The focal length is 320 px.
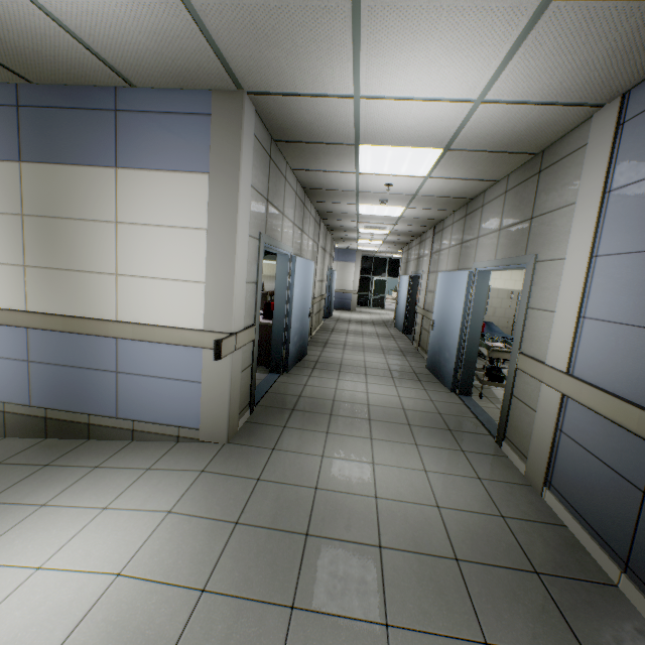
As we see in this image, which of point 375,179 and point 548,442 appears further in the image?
point 375,179

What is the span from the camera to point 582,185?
2.74 meters

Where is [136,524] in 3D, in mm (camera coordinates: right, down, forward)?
(-1269, 1379, 2201)

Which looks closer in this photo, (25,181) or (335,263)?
(25,181)

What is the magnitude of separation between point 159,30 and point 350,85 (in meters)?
1.38

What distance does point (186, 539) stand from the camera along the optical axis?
2.09 m

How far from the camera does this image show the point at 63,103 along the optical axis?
302cm

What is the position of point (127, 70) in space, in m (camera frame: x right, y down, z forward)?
(-1.60, -2.07, 2.65)

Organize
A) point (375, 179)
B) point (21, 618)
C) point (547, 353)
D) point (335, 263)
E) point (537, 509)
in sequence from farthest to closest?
point (335, 263)
point (375, 179)
point (547, 353)
point (537, 509)
point (21, 618)

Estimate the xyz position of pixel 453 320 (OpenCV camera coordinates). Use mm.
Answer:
(2265, -26, 5598)

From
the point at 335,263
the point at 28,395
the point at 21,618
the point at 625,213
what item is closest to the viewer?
the point at 21,618

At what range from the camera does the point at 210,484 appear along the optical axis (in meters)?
2.64

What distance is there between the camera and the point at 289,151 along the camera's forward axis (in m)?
4.11

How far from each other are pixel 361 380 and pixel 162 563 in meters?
4.16

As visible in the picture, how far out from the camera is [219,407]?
3227mm

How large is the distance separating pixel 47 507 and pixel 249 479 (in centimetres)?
146

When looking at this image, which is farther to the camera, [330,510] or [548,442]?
[548,442]

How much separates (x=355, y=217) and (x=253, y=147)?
5.17 meters

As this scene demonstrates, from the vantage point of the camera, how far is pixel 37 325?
3.29 metres

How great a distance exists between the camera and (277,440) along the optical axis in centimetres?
342

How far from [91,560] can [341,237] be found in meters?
11.6

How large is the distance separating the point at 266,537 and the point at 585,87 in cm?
391

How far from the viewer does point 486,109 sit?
2754 millimetres
